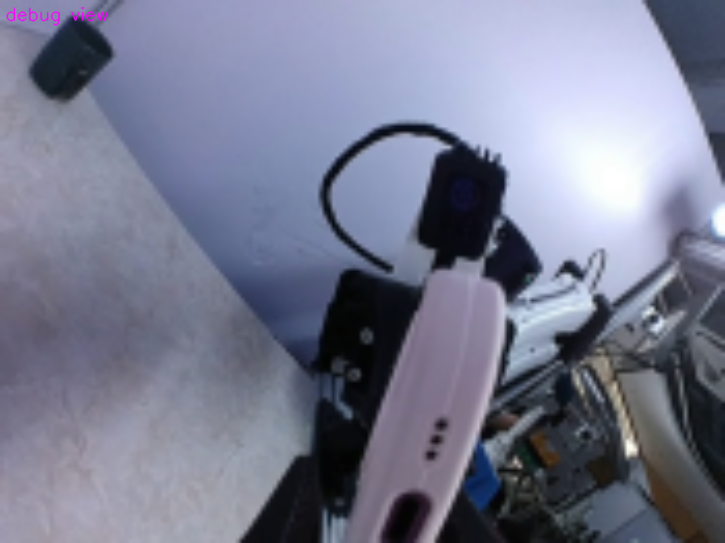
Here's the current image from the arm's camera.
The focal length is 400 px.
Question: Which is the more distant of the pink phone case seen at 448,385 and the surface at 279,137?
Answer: Farther: the surface at 279,137

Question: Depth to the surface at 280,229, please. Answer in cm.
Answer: Approximately 62.6 centimeters.

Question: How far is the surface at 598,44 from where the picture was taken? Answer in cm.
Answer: Somewhere near 54.6 centimeters.

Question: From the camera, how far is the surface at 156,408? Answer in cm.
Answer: It's 28.9 centimeters away.

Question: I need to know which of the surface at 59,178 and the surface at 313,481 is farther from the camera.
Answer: The surface at 59,178 is the farther one.

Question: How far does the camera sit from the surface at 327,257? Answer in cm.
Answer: It's 64.4 centimeters away.

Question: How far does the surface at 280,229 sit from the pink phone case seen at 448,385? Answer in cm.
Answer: Approximately 59.8 centimeters.

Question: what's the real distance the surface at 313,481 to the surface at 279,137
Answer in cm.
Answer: Estimated: 57.5 centimeters.

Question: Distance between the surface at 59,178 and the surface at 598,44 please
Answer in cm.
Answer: Roughly 82.4 centimeters.

